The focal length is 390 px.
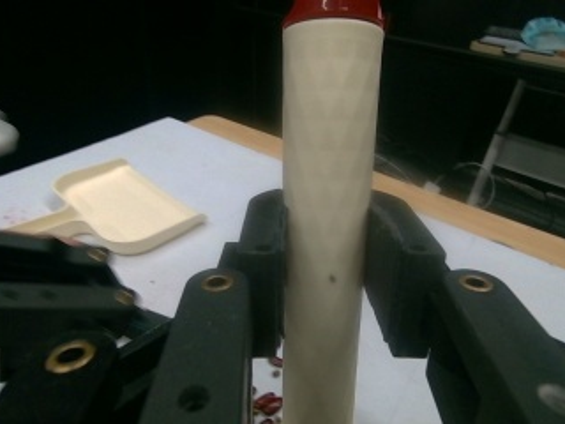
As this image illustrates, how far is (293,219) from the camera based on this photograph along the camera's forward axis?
0.305 ft

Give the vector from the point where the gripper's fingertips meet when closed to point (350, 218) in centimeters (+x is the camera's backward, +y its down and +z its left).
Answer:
(2.1, -0.5, -0.4)

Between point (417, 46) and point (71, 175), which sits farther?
point (417, 46)

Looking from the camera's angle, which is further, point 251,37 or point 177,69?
point 251,37

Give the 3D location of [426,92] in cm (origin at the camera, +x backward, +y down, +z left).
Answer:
(-166.9, -52.5, -63.5)

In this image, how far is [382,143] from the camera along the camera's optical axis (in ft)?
6.262

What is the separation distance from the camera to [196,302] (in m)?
0.067

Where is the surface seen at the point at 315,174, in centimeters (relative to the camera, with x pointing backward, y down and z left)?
(-8.8, -0.9, -0.8)

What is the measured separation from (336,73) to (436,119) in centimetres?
178.1

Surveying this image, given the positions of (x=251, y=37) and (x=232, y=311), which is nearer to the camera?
(x=232, y=311)

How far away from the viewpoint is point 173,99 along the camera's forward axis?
1.372m

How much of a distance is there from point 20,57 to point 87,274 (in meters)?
1.054

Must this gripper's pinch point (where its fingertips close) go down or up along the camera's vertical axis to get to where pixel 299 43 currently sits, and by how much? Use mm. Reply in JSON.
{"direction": "up", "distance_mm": 43}

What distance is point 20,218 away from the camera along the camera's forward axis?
16.38 inches

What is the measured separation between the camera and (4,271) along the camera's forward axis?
0.382 feet

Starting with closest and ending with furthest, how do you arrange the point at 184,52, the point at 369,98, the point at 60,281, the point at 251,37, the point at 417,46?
the point at 369,98
the point at 60,281
the point at 417,46
the point at 184,52
the point at 251,37

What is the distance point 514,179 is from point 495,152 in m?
0.173

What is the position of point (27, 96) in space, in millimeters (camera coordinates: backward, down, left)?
(-979, -292, 643)

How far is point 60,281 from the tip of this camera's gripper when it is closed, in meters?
0.089

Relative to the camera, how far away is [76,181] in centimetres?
47.2

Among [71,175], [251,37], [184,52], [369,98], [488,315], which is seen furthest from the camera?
[251,37]

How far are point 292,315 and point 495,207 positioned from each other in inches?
71.02

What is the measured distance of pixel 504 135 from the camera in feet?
4.921

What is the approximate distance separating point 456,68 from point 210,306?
175.0 cm

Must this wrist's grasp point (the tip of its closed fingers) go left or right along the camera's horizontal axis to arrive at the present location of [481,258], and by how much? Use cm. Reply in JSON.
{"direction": "right", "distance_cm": 19.9}

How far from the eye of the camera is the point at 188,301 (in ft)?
0.221

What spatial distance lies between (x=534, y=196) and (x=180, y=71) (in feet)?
4.992
